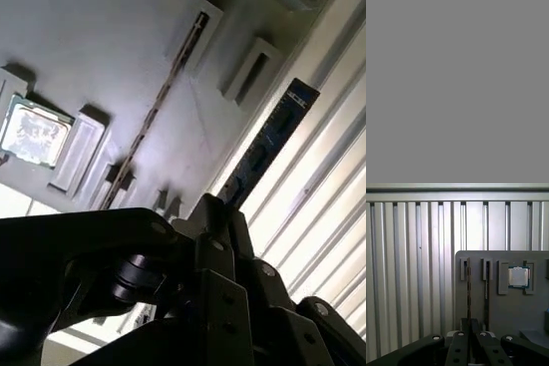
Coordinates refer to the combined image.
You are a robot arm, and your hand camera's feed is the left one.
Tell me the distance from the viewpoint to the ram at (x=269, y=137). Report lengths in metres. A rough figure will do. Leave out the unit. 0.14
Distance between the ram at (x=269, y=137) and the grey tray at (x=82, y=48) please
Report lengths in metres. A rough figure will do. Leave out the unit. 0.14
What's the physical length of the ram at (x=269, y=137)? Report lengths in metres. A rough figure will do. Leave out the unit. 0.05
